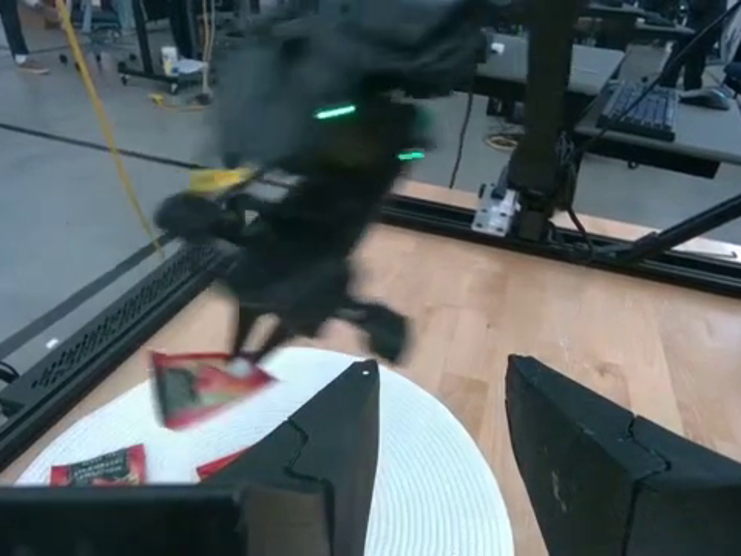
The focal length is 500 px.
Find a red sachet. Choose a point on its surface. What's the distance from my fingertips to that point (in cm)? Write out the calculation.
Where the fingertips would meet: pixel (438, 371), depth ≈ 11.0 cm
Red sachet: pixel (118, 468), depth ≈ 38.1 cm
Ahead = object depth - fingertip depth = 38.1 - 11.0 = 27.1 cm
Right of the fingertips ≈ -22.0 cm
Down from the fingertips ≈ 12.3 cm
Distance = √(ahead² + right² + down²) = √(27.1² + (-22.0)² + 12.3²) = 37.0 cm
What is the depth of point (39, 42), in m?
4.739
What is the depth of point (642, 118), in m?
1.060
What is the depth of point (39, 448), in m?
0.396
